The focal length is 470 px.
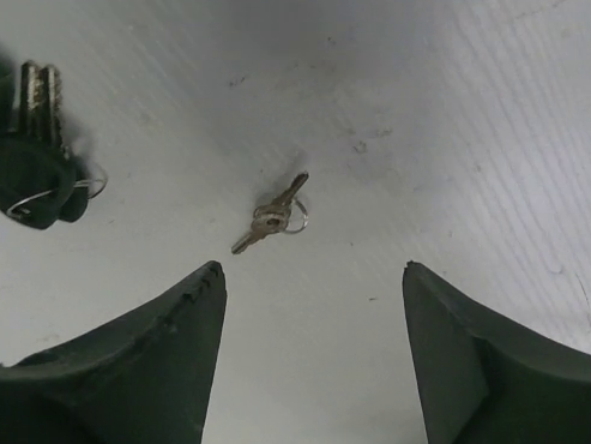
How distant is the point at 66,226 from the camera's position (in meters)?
0.21

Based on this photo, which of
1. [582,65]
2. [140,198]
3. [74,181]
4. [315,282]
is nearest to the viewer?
[582,65]

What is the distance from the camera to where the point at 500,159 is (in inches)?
6.24

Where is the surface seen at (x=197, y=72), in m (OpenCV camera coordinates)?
(-0.031, -0.048, 0.150)

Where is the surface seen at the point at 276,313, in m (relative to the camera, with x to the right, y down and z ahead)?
(-0.009, 0.046, 0.235)

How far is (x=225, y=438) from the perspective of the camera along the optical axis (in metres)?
0.35

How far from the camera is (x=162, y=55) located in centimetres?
14.7

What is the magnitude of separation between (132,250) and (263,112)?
97mm

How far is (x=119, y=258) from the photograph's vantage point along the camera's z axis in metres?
0.22

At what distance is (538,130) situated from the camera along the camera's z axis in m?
0.15

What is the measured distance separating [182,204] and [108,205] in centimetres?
3.2

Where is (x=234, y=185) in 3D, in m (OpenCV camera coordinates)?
(-0.023, -0.014, 0.181)

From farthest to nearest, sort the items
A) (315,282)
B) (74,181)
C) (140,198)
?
(315,282), (140,198), (74,181)

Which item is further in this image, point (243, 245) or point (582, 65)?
point (243, 245)

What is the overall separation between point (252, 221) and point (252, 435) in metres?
0.21

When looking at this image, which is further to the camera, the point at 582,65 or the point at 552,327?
the point at 552,327

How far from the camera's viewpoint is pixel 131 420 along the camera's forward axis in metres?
0.07

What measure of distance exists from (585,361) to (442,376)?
0.03 m

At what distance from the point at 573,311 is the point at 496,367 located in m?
0.17

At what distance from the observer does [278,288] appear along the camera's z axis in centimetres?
22.1

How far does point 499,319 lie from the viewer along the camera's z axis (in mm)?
95

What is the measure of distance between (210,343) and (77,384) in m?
0.07
